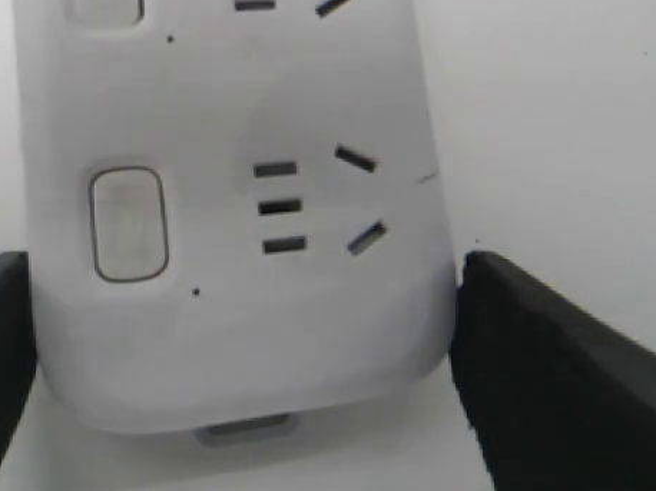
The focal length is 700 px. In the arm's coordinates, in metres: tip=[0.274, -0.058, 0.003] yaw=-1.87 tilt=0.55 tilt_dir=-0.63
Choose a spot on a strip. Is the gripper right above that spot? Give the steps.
Strip: at (219, 90)
Where the gripper would land: (253, 332)
Gap right in the image ≈ -0.007 m
Gap up in the image ≈ 0.040 m
Image right, in the arm's axes = (cos(yaw), sin(yaw)) = (cos(-1.87), sin(-1.87)) = (-0.295, -0.956)
Image up, in the arm's axes = (-sin(yaw), cos(yaw)) = (0.956, -0.295)
Move = gap right × image right + gap up × image up = -0.007 × (-0.295, -0.956) + 0.040 × (0.956, -0.295) = (0.040, -0.005) m
Target = tip + move = (0.274, -0.058) + (0.040, -0.005) = (0.314, -0.063) m
Distance to move = √(0.040² + (-0.005)²) = 0.040 m
Lined up (within 0.02 m)? 0.040 ≥ 0.02, so no
